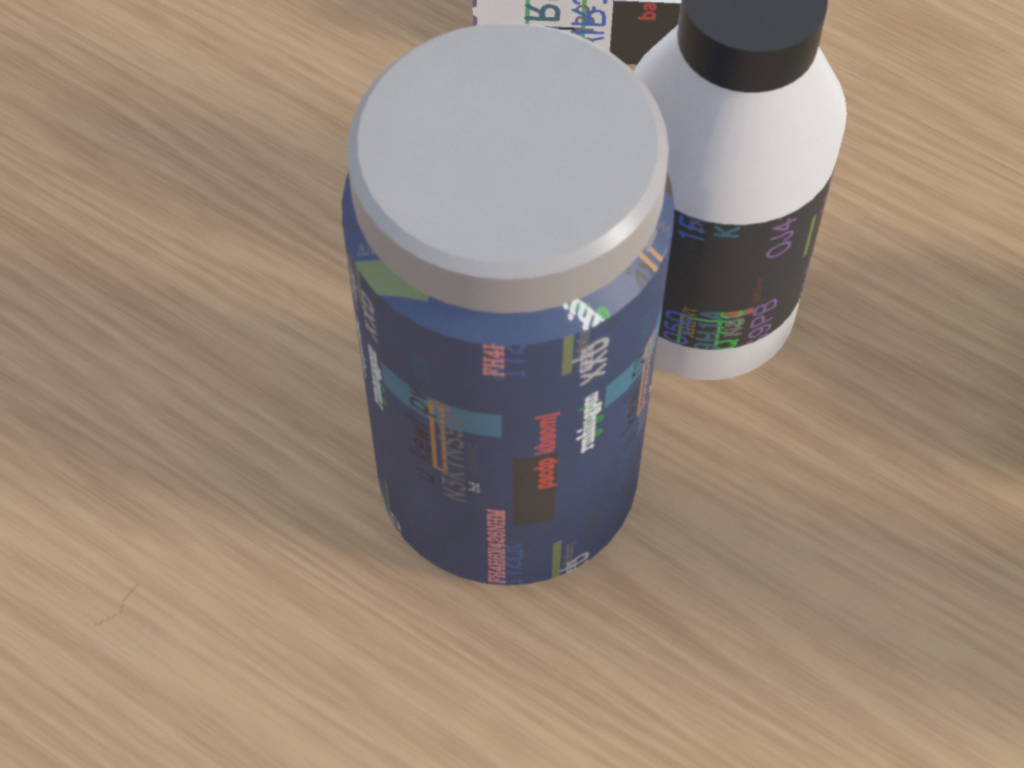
If you measured from the camera, would the jar at (507,293) or the bottle at (741,175) be closer?
A: the bottle B: the jar
=> B
what's the real distance the bottle at (741,175) to the jar at (507,293)
A: 17 centimetres B: 9 centimetres C: 5 centimetres D: 32 centimetres
=> B
Please compare the surface at (429,68) and the surface at (344,300) and say which is nearer to the camera.
A: the surface at (429,68) B: the surface at (344,300)
=> A
Please tell me the depth of the surface at (565,97) as seen from the camera.
A: 33 centimetres B: 54 centimetres
=> A
